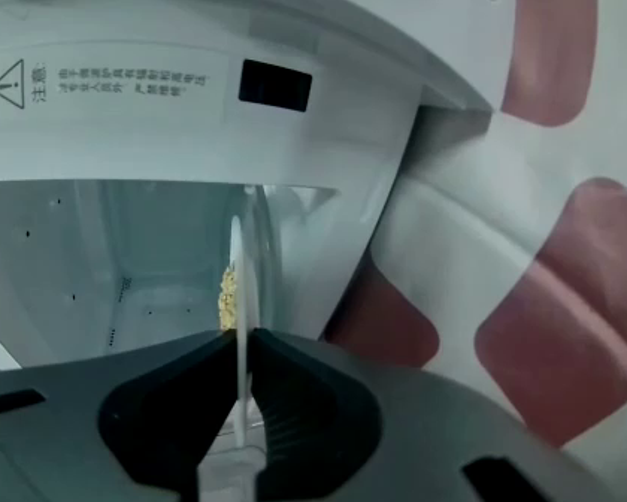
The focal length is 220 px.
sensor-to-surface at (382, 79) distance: 7 centimetres
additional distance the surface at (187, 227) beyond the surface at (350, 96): 26 centimetres
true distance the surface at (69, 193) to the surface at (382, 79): 31 centimetres
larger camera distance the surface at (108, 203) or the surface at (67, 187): the surface at (108, 203)
